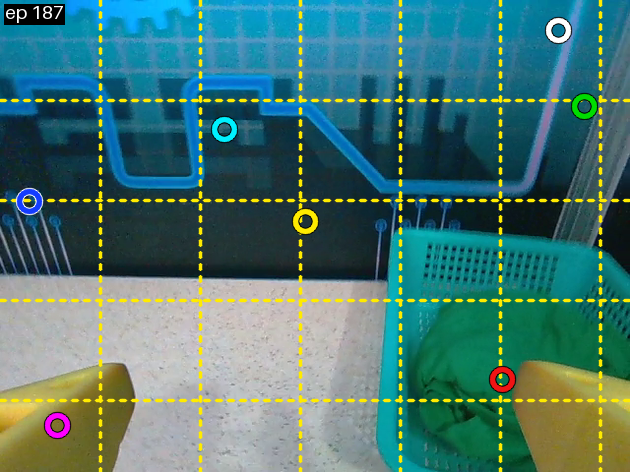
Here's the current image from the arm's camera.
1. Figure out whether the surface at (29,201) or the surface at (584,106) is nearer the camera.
the surface at (584,106)
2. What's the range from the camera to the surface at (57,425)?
approx. 2.7 in
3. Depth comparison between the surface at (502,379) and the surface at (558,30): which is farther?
the surface at (558,30)
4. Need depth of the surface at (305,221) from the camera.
approx. 22.9 in
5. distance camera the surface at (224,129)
approx. 20.5 in
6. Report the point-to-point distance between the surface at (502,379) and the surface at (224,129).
approx. 17.1 in
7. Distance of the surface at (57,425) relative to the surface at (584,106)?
approx. 24.0 in
